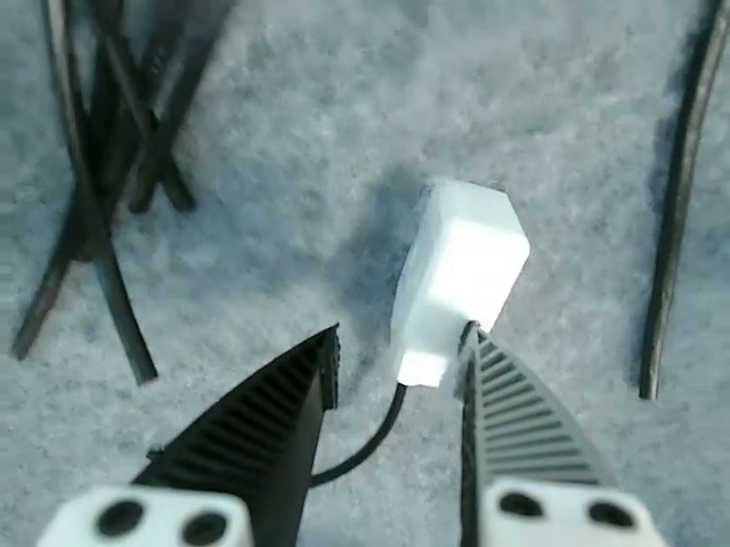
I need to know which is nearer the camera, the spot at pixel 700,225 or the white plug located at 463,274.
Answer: The white plug located at 463,274
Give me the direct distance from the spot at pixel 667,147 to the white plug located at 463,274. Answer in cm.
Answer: 7.0 cm
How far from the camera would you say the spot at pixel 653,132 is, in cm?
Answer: 14.2 cm
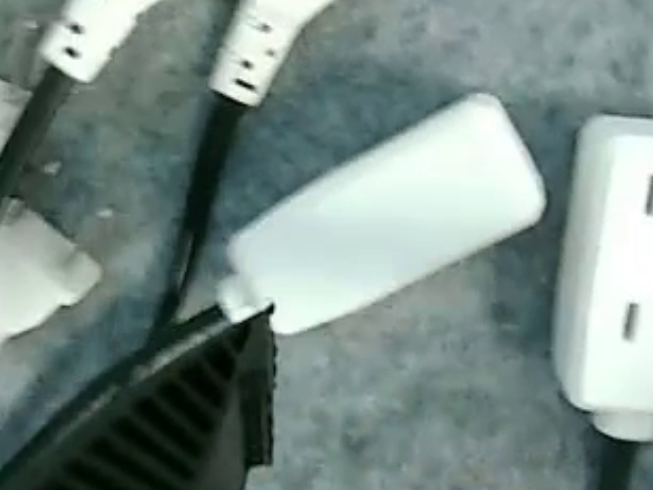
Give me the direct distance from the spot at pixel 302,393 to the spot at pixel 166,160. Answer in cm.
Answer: 5.3 cm
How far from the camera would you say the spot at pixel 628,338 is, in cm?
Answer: 17.0 cm
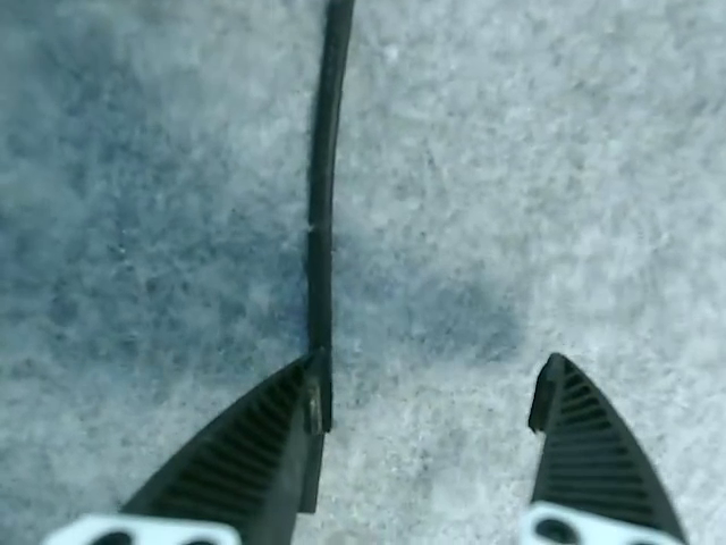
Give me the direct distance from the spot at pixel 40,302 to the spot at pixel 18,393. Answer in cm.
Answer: 2.3 cm
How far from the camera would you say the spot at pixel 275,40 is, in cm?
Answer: 11.9 cm
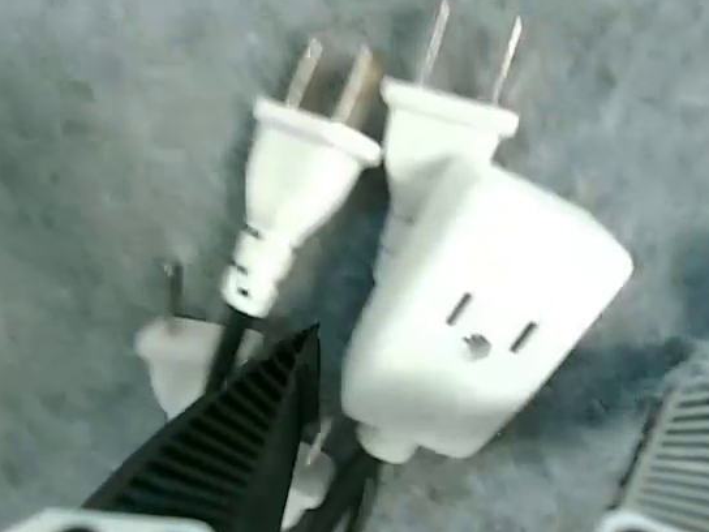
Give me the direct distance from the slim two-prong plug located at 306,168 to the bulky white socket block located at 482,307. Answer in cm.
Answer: 4.1 cm
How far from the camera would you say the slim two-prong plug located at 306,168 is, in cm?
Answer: 11.0 cm
